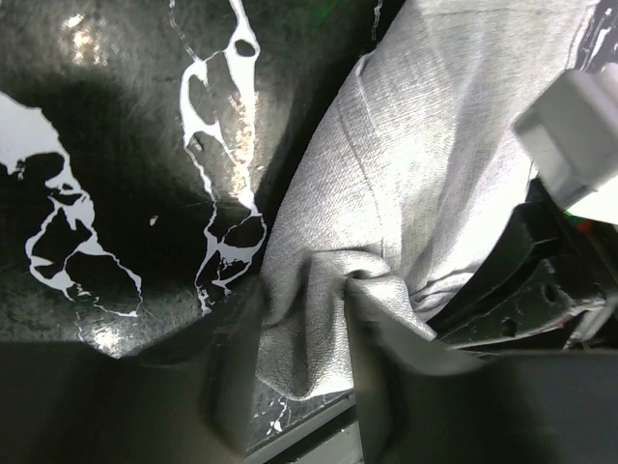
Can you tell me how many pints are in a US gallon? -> 8 pints
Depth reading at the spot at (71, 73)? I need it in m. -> 0.085 m
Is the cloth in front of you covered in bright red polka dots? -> No, the cloth has no polka dots; it is a plain pale fabric.
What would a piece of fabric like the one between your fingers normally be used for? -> A cloth like that is normally used for wiping or drying things.
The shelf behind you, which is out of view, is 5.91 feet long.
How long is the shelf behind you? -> The shelf behind you is 5.91 feet long.
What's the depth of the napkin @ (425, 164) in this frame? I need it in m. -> 0.156 m
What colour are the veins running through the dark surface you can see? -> The veins are white.
